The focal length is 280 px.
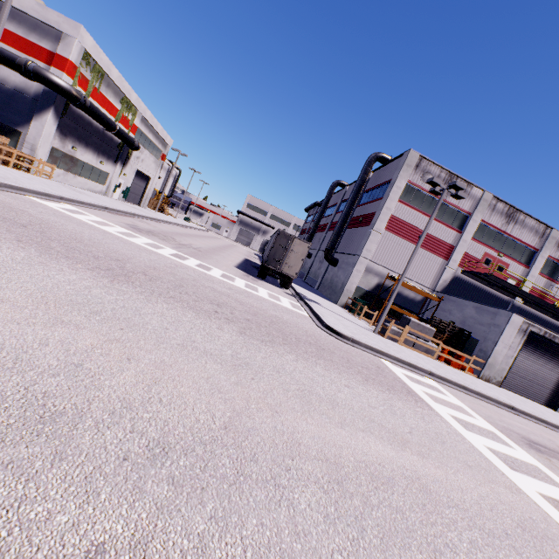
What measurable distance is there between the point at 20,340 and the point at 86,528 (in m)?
2.69

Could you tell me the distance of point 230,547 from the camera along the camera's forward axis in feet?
7.61

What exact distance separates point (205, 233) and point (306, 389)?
2016 inches

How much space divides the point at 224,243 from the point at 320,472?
4743 centimetres

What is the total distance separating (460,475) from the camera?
5.25 meters

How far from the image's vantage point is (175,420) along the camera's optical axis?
11.2 feet

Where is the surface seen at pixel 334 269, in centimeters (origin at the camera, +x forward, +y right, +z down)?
(3045, 604, -109)

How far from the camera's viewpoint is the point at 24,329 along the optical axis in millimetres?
3826

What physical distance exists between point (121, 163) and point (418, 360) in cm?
3496

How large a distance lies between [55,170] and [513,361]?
123ft

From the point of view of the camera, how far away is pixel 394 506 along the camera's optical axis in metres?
3.66

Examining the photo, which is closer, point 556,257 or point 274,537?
point 274,537

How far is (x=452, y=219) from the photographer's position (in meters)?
25.6

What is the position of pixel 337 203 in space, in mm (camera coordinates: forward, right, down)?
(42125, 8754, -11519)

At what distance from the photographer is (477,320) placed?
814 inches

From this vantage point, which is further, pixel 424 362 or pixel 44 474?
pixel 424 362

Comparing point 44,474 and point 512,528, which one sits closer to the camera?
point 44,474

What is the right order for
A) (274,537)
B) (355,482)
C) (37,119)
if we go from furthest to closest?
(37,119)
(355,482)
(274,537)

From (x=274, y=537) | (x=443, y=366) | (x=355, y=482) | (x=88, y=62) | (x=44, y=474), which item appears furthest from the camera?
(x=88, y=62)

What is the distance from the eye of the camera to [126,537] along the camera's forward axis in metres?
2.07

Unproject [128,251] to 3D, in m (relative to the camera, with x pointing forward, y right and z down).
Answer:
(11.11, -5.99, -1.13)

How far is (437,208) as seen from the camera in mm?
16875

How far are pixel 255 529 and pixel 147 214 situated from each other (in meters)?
33.3
